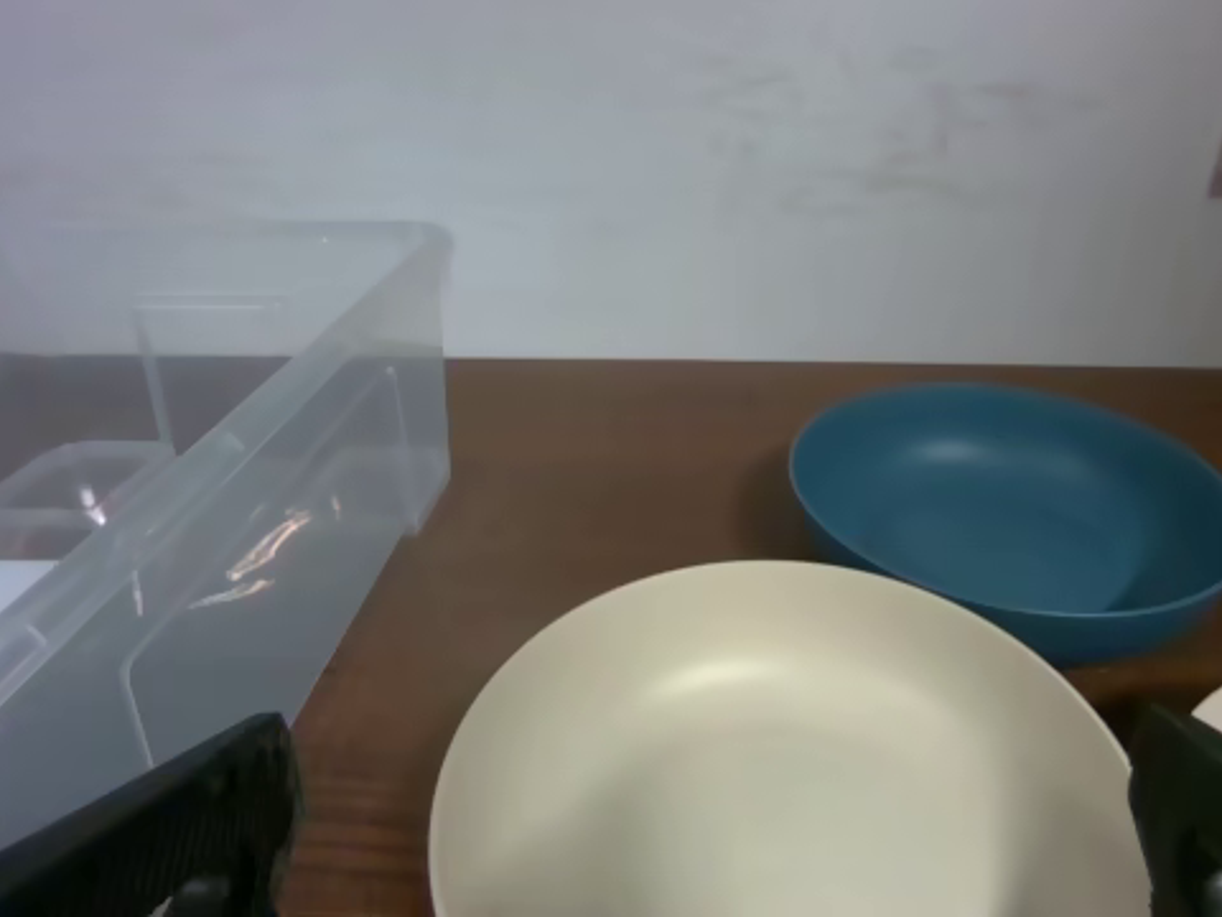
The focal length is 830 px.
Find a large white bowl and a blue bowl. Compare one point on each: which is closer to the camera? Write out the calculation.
Large white bowl: pixel (767, 742), depth ≈ 30.3 cm
Blue bowl: pixel (989, 492), depth ≈ 45.6 cm
Comparison: 30.3 < 45.6
Closer to the camera: large white bowl
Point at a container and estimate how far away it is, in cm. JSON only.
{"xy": [169, 406], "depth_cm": 48.4}
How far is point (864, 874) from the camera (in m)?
0.260
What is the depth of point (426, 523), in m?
0.437
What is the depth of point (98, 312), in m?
0.459
